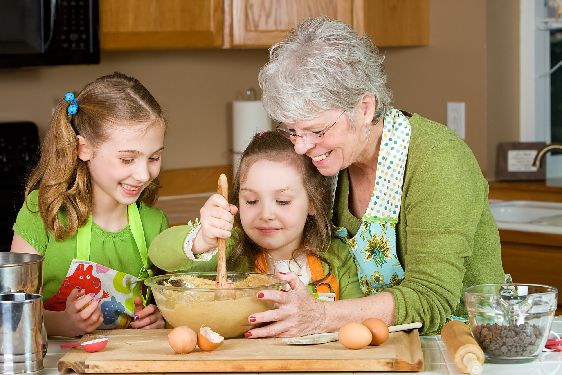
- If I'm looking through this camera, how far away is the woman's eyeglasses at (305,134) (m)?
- About 1.865 metres from the camera.
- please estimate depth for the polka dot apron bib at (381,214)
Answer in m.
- I'd estimate 1.928 metres.
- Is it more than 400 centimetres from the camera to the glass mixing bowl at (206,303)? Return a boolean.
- false
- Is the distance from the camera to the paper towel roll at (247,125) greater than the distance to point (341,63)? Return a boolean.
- true
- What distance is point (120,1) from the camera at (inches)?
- About 113.1 inches from the camera.
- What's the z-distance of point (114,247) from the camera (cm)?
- It's 201.3 centimetres away.
